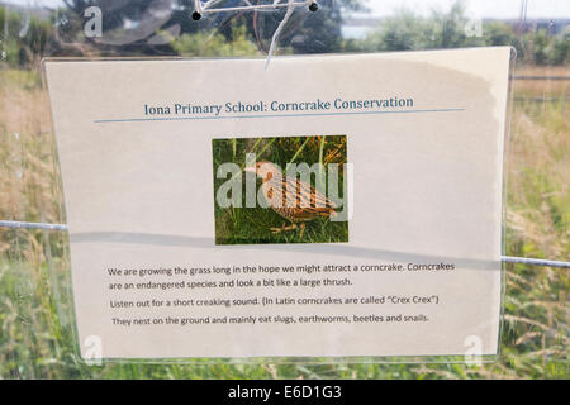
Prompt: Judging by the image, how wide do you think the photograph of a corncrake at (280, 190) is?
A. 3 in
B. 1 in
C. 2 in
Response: A.

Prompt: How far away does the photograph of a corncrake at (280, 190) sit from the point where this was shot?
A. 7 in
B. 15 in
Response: B.

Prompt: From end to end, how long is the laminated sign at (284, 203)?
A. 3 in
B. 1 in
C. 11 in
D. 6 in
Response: C.

